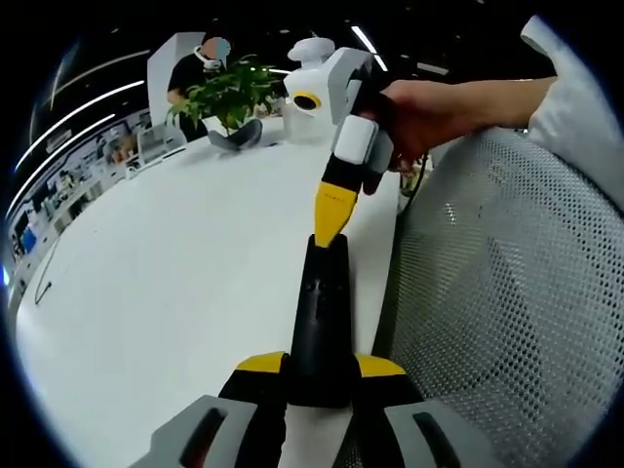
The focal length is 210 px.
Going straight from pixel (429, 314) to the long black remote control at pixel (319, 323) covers 8.8cm.
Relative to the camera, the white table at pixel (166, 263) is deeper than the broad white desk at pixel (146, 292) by 3.2cm.
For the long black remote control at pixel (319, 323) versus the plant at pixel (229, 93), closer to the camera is the long black remote control.
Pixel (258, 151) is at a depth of 50.1cm.
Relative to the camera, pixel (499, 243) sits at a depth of 10.1cm.
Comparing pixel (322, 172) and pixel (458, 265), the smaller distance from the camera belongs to pixel (458, 265).
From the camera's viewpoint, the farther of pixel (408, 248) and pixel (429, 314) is pixel (408, 248).
